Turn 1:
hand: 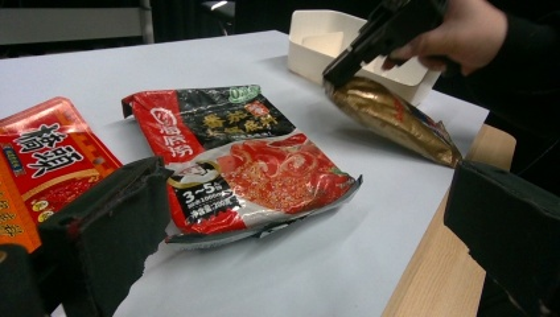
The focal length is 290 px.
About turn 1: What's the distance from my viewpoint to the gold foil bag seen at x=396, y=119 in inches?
about 12.4 inches
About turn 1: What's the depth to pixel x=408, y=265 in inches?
about 8.3 inches
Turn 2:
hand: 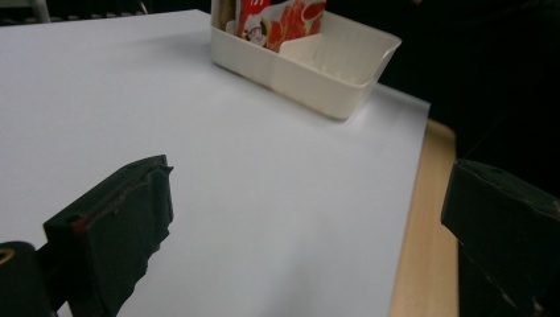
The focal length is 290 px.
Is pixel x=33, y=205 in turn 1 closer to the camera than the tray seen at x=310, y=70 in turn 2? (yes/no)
yes
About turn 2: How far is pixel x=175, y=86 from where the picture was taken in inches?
about 13.1 inches
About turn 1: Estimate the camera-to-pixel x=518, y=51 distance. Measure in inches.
about 10.8 inches
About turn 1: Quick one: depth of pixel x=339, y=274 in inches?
about 7.6 inches
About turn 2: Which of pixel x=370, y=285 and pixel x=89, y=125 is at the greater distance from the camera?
pixel x=89, y=125
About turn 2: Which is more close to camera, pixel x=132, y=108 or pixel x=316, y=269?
pixel x=316, y=269
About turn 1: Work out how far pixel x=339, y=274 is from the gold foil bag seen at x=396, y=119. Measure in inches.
about 7.6 inches
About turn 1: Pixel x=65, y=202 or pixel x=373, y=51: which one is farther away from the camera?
pixel x=373, y=51
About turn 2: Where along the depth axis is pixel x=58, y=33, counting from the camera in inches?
about 14.4 inches
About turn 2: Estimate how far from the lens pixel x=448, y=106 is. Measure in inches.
about 19.5 inches
